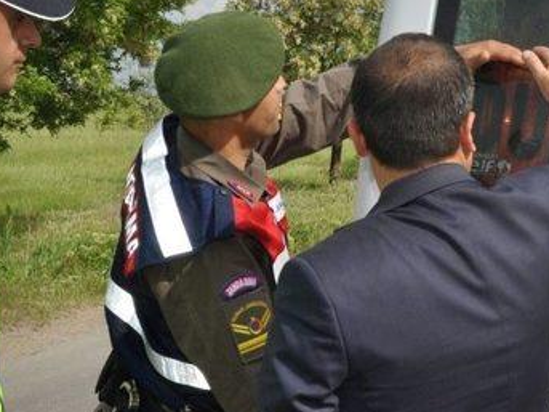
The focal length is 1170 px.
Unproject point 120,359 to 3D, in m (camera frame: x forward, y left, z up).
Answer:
(2.55, 0.33, -0.33)

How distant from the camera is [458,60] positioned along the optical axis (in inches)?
76.2

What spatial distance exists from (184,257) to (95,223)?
1100 centimetres

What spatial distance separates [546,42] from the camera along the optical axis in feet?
9.08

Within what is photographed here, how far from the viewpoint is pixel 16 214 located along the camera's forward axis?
1425 cm

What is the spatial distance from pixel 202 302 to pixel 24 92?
29.5 ft

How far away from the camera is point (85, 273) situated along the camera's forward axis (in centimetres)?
976

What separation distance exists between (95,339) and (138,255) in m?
5.78

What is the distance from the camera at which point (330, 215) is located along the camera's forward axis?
48.6ft

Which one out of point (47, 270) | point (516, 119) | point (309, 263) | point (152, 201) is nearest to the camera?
point (309, 263)

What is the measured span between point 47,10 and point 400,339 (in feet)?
3.29

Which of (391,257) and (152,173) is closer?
(391,257)

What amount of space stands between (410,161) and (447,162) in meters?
0.06

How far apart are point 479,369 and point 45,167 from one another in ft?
71.0

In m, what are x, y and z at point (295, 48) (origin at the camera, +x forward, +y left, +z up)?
(21.06, -0.38, 2.82)

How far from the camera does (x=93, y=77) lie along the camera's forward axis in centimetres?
1145

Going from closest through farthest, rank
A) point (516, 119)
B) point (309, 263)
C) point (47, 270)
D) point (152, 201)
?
1. point (309, 263)
2. point (152, 201)
3. point (516, 119)
4. point (47, 270)

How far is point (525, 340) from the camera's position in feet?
6.24

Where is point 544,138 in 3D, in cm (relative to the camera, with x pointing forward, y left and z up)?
(278, -65, 16)

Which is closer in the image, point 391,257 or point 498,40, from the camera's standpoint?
point 391,257

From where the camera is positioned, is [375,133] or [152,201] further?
[152,201]

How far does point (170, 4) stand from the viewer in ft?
41.9

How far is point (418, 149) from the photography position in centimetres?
189
